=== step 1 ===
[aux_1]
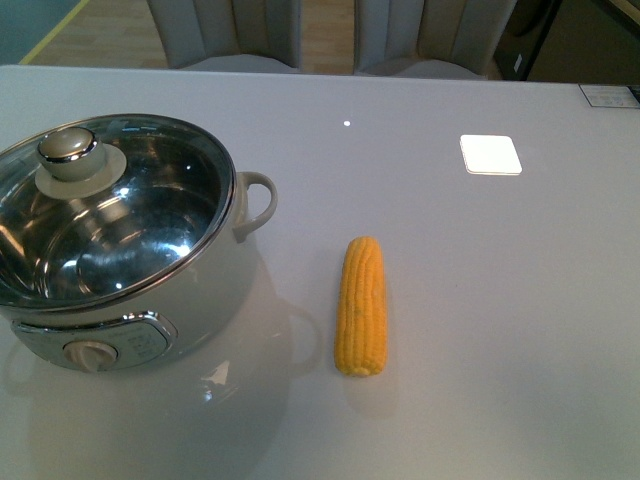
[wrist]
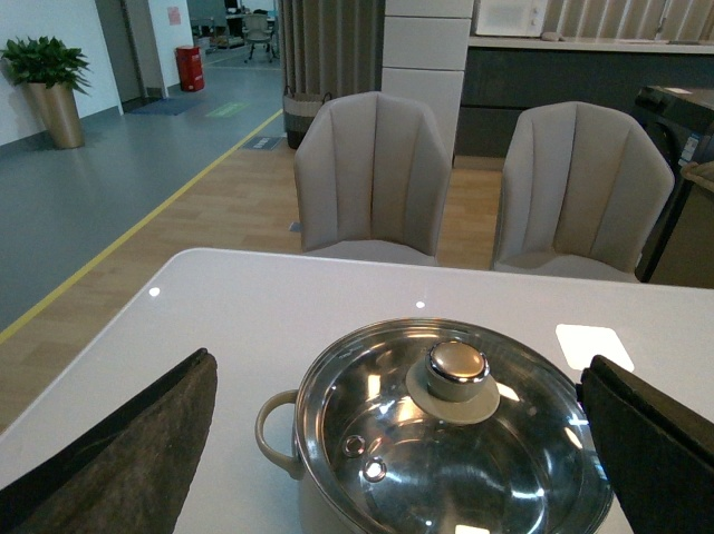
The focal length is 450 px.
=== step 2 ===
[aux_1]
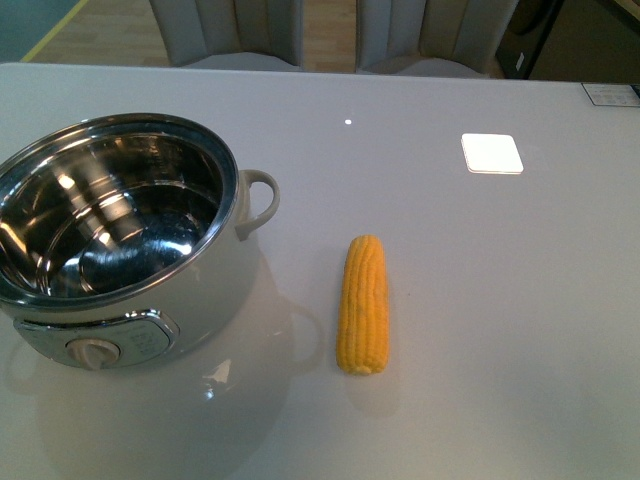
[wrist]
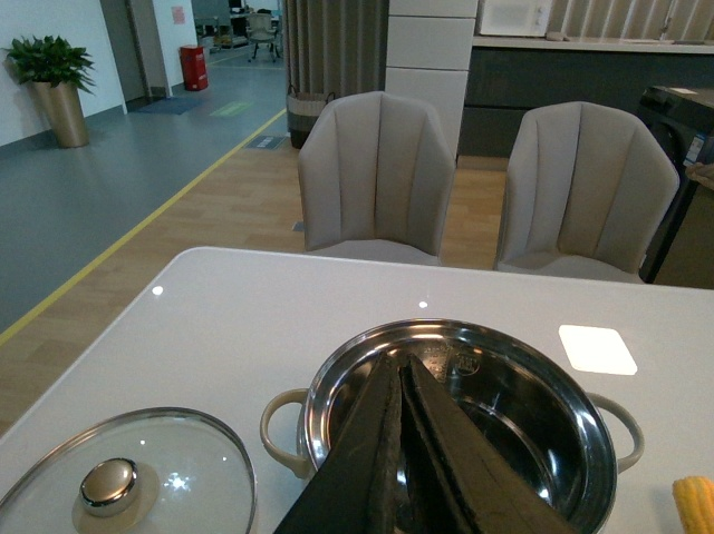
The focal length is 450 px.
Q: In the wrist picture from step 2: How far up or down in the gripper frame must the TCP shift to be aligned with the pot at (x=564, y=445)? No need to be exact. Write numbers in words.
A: twenty-four centimetres down
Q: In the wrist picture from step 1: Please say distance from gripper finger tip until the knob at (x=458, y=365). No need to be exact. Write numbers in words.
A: twenty-three centimetres
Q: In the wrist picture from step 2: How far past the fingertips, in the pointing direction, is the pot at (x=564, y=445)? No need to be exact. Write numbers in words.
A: seventeen centimetres
